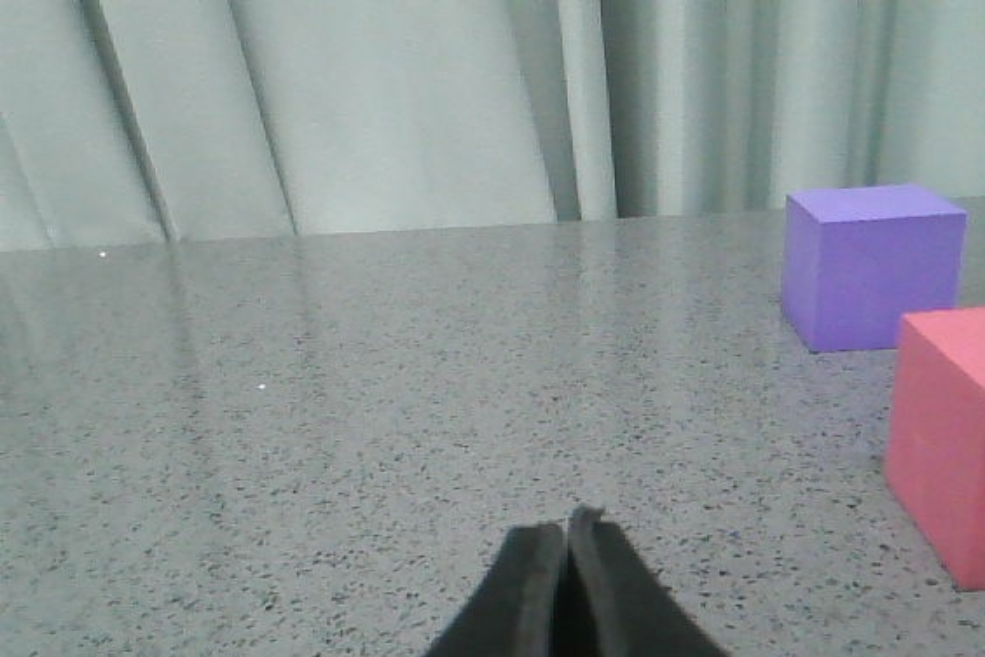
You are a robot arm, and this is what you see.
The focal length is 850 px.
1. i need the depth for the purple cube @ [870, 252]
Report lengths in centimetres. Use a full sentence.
Along the camera's viewing axis, the purple cube @ [870, 252] is 36.3 centimetres out.
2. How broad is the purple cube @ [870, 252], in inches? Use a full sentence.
Measured across, the purple cube @ [870, 252] comes to 3.1 inches.
